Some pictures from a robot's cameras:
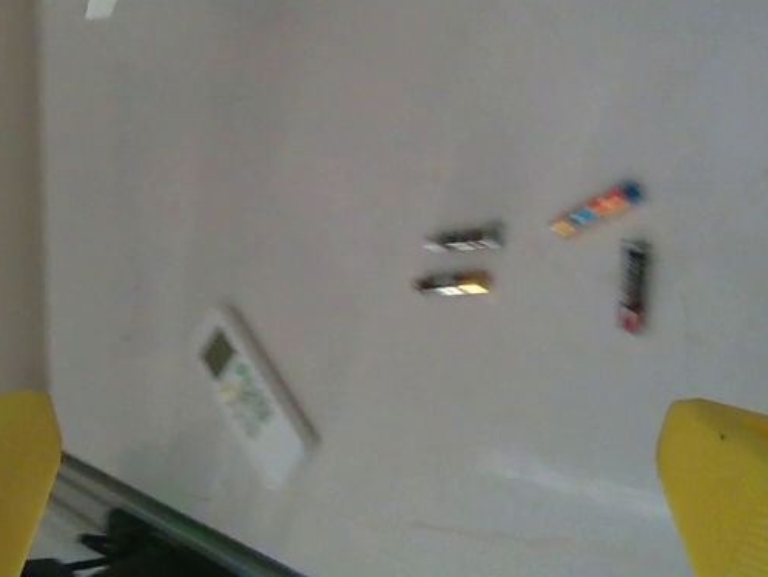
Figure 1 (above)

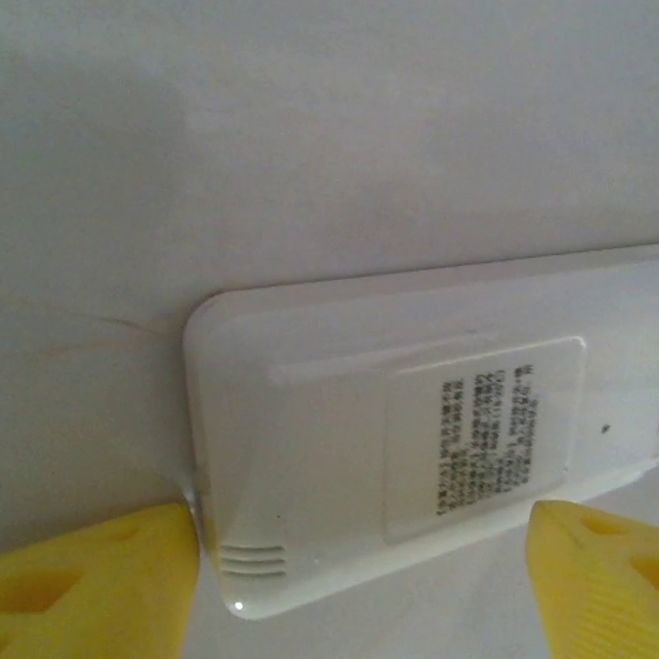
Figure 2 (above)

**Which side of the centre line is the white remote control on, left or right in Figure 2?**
Right

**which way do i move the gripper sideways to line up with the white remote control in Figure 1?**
Left

